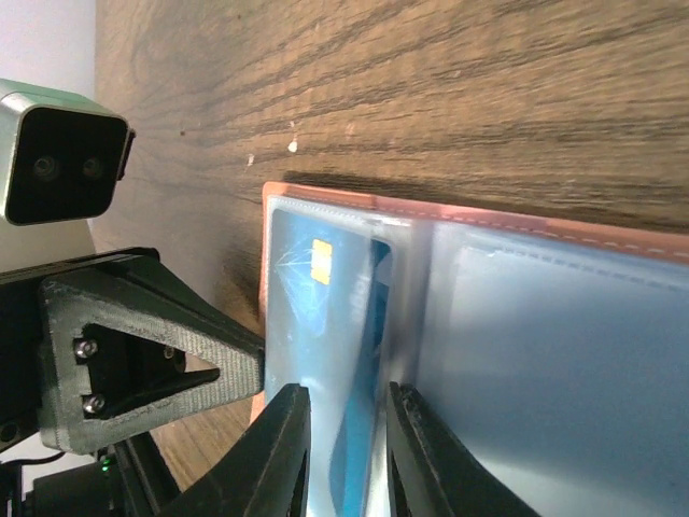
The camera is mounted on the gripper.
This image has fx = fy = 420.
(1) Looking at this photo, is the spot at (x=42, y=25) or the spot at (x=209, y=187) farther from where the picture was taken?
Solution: the spot at (x=42, y=25)
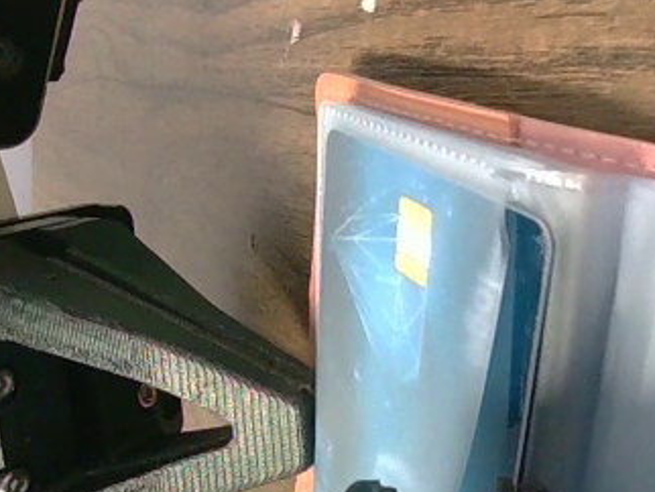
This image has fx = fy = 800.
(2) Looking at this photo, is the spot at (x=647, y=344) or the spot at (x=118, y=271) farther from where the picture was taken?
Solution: the spot at (x=118, y=271)
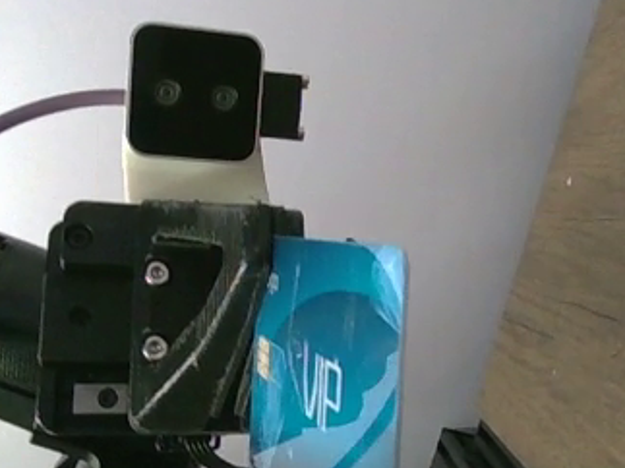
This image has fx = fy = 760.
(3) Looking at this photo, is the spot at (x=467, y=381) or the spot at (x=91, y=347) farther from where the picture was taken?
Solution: the spot at (x=467, y=381)
